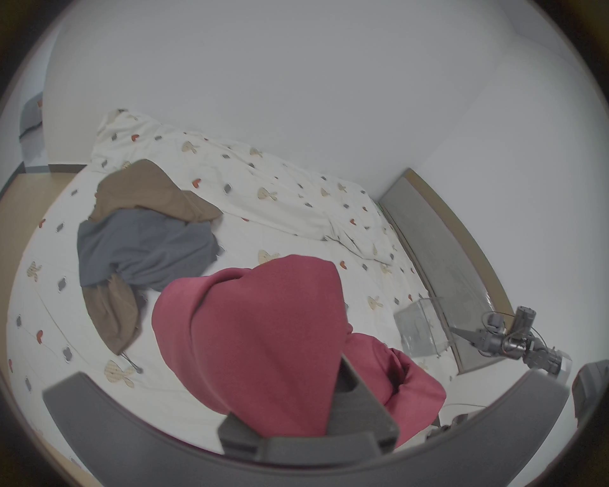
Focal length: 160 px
1. What's the range from the camera to the surface at (x=197, y=218)? Measure in cm. A rough figure will do. Answer in JSON.
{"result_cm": 36}
2. I want to know how far the surface at (x=395, y=217) is from the camera. Measure in cm. A rough figure will do. Answer in JSON.
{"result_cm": 125}
3. Could you estimate how far the surface at (x=402, y=268) is from the camera? Measure in cm. A rough figure will do. Answer in JSON.
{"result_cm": 92}
4. Which is nearer to us in this shot, the surface at (x=294, y=152) or the surface at (x=207, y=251)? Answer in JSON.
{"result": "surface at (x=207, y=251)"}
5. How far off is the surface at (x=184, y=263) from whoever took this picture? Measure in cm. A rough figure will do. Answer in JSON.
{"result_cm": 31}
